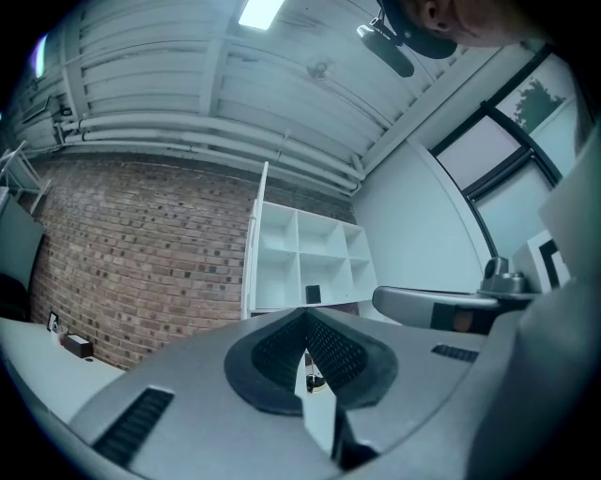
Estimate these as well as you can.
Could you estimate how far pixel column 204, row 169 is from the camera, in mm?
About 1129 millimetres from the camera.
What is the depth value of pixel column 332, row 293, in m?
Close to 1.081 metres.
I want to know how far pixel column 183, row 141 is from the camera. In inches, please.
Around 36.3 inches.
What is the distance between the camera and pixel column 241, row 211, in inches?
Pixel column 241, row 211 sits about 44.8 inches away.
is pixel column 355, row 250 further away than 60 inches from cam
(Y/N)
N
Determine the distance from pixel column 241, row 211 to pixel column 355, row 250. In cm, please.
It comes to 107.5 centimetres.
